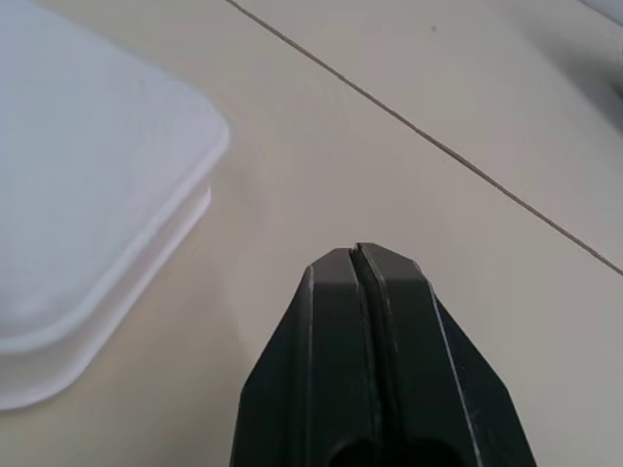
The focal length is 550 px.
1. Estimate the distance from the camera to the spot at (135,416). Give it in inches.
Around 4.2in.
2. From this vantage point, how far off is the spot at (32,283), in inches?
Around 3.7in.
3. What depth would a depth sensor at the camera report for the spot at (13,460), in inches?
Around 3.7in.
4. How far away does the spot at (389,255) sit from the point where this was shot, in inches?
Around 3.3in.
5. Estimate how far from the lens the spot at (210,135) is. Give it in inches.
Around 5.5in.
6. Distance of the spot at (403,303) from the lens, in inches?
Around 2.8in.
7. What distance separates the spot at (150,325) from the camera, in inches?
Around 4.7in.
8. Between the spot at (13,460) and the spot at (135,416), what's the distance, in inches?
Around 0.8in.
